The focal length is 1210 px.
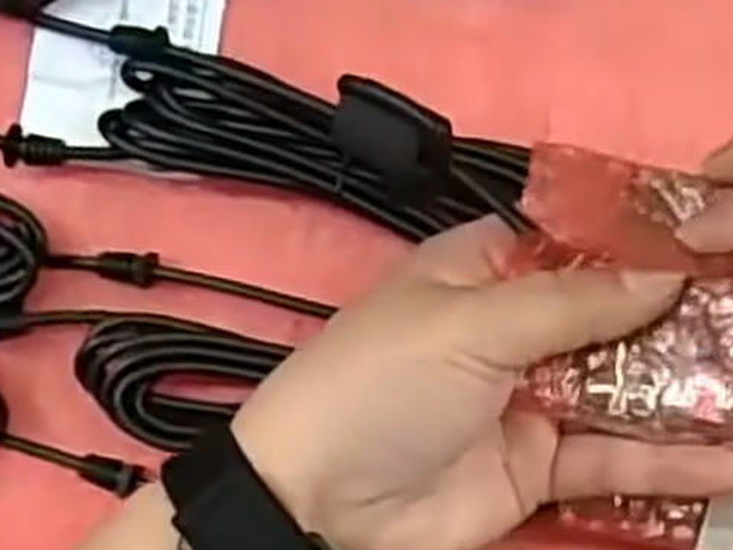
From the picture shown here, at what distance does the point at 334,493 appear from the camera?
287 mm

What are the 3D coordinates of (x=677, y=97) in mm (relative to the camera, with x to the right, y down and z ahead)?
(99, -56, 389)

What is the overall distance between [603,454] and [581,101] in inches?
4.99

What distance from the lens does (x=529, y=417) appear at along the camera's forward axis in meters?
0.321

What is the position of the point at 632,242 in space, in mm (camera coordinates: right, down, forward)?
(67, -8, 304)

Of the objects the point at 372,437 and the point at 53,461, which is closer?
the point at 372,437

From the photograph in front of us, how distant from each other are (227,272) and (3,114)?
0.088m

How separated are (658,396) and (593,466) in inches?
0.98

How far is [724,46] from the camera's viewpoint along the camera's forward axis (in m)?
0.390

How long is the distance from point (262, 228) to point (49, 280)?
2.78 inches

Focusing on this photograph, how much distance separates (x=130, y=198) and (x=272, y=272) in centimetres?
5.3

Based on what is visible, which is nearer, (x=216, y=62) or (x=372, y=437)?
(x=372, y=437)

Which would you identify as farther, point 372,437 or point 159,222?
point 159,222

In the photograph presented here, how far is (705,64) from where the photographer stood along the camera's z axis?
0.390 metres

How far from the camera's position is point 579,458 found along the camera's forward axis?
12.44 inches

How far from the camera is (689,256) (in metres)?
0.304

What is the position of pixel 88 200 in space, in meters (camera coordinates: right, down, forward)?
(-0.090, -0.024, 0.402)

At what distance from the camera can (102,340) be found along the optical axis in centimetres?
38.3

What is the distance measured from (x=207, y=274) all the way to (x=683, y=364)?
160mm

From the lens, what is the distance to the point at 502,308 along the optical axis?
0.296 meters

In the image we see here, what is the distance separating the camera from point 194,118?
0.386m
